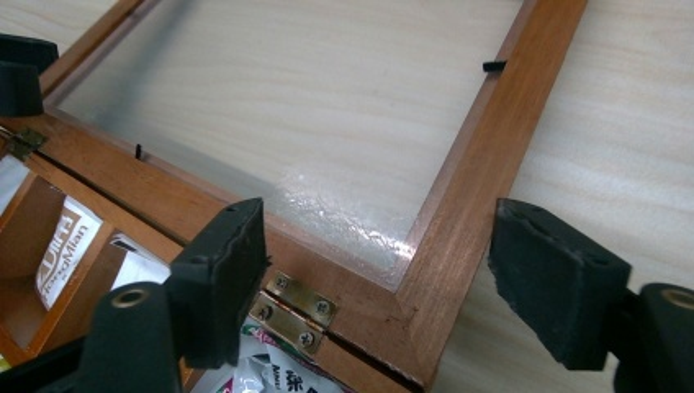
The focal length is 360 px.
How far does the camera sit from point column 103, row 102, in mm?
248mm
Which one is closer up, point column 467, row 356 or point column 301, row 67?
point column 467, row 356
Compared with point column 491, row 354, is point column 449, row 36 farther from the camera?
yes
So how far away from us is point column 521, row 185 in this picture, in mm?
145mm
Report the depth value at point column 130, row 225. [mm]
135mm
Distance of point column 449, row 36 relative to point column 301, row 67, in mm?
80mm
